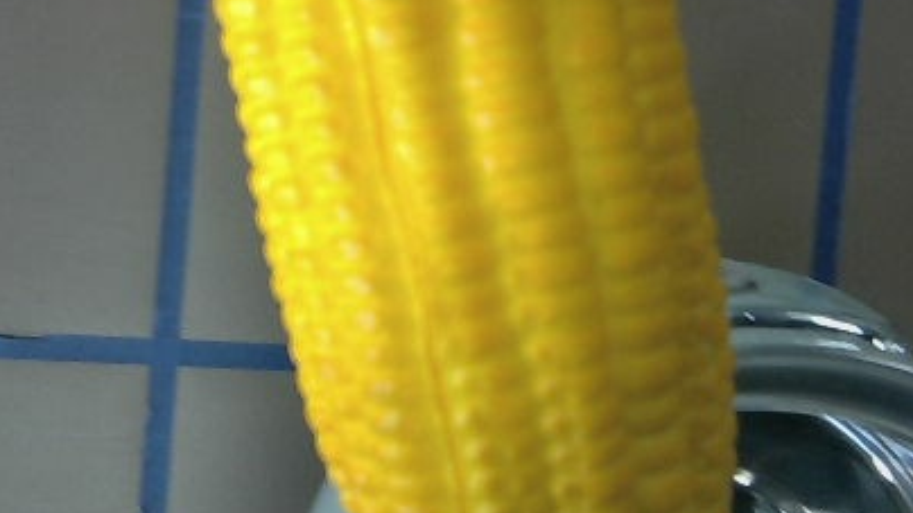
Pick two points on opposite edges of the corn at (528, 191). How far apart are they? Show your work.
Real size ≈ 4.5 cm
Endpoints: (265, 233), (698, 165)
Size in the image = √((698 - 265)² + (233 - 165)²) = 438 px
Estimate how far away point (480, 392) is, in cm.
10.3
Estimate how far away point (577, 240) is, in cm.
10.1
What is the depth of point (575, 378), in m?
0.10
